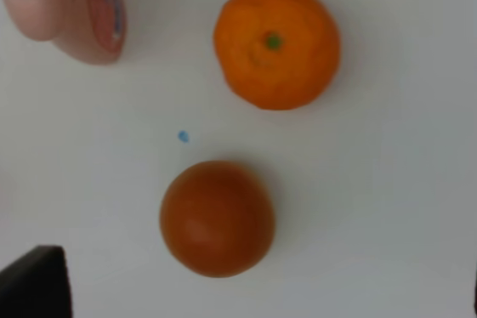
<question>Viewing this image upside down (turned, not mirrored), which side of the pink bottle @ [58, 1] is the orange @ [277, 41] on, left or right?
Options: right | left</question>
<answer>left</answer>
<question>If the orange @ [277, 41] slid steadily rightward across the picture while the pink bottle @ [58, 1] stayed put, would their side-to-side gap shrink at first?
Options: no | yes</question>
<answer>no</answer>
